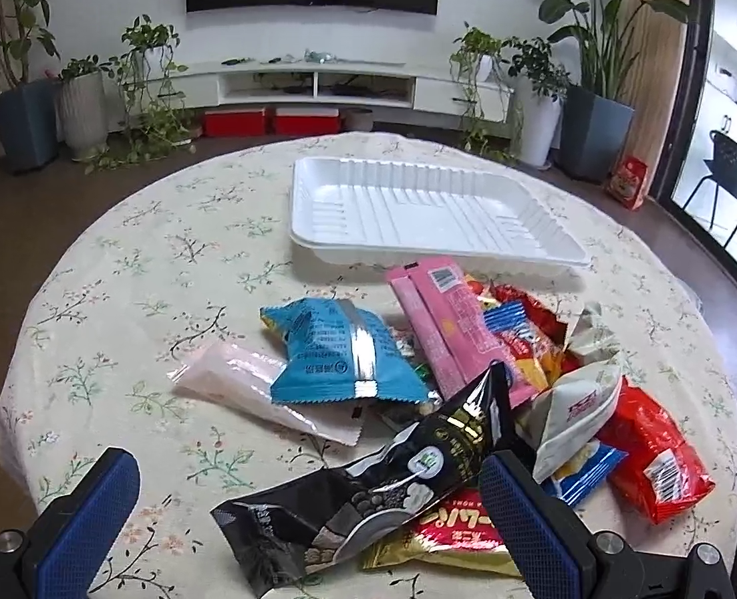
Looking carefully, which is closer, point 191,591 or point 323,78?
point 191,591

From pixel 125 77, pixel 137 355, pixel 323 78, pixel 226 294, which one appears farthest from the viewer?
pixel 323 78

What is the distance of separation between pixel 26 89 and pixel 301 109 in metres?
1.622

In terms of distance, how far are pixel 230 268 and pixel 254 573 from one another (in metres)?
0.229

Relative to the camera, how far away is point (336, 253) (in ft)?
1.027

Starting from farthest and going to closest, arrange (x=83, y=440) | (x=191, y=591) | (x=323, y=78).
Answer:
(x=323, y=78) → (x=83, y=440) → (x=191, y=591)

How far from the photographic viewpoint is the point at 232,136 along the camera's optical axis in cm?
215.1

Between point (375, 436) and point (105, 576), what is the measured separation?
15.6 centimetres

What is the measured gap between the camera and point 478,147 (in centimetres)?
220.2

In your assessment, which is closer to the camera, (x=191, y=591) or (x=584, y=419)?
(x=191, y=591)

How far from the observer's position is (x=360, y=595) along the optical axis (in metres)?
0.145

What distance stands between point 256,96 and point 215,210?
204.3 centimetres

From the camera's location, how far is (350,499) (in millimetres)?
154

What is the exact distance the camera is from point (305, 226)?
0.322 metres

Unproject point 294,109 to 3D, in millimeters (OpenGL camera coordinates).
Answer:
(-390, 1099, -2171)

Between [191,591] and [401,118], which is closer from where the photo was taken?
[191,591]

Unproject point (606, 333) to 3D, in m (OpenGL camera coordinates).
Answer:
(0.180, -0.021, -0.273)

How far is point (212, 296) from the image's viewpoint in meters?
0.280

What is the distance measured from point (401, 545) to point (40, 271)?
5.155 ft

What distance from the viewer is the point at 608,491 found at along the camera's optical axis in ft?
0.649

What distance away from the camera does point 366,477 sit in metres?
0.164

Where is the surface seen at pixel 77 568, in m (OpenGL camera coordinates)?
(-0.057, -0.053, -0.054)

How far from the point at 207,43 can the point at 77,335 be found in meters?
2.384
